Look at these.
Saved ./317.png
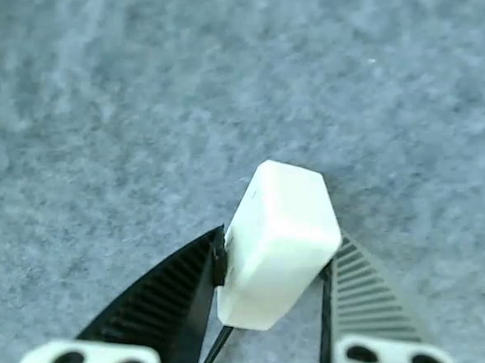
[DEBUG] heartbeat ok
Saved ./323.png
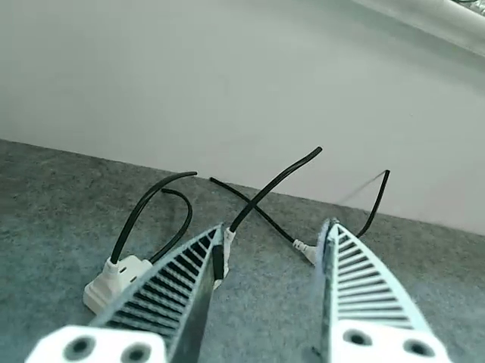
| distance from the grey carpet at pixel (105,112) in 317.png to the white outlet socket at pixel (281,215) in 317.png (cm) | 6.1 |
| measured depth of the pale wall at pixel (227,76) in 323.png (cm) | 34.1 |
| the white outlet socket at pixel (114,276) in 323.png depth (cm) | 23.9 |
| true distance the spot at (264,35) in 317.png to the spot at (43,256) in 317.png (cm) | 10.9 |
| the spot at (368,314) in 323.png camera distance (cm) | 7.8 |
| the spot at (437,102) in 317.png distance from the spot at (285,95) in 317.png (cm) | 4.4 |
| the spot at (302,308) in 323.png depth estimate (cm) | 32.8 |
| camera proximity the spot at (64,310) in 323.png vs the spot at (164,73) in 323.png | spot at (64,310) in 323.png |
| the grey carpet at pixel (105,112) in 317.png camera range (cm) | 11.2 |
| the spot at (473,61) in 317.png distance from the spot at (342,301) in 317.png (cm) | 7.6 |
